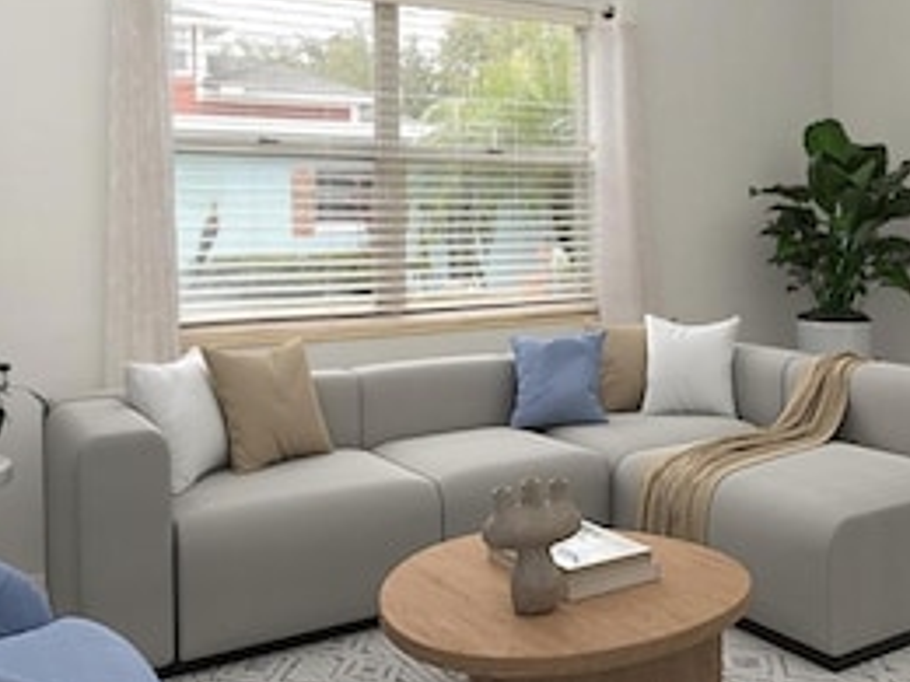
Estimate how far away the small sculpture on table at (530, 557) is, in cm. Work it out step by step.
Endpoints: (534, 478), (534, 616)
True size ≈ 30.3 cm
Size in pixels = 616 − 478 = 138 px
Focal length ≈ 1010 px
Distance from the camera = focal length × true size ÷ size in pixels = 1010 × 30.3 ÷ 138 = 221.8 cm
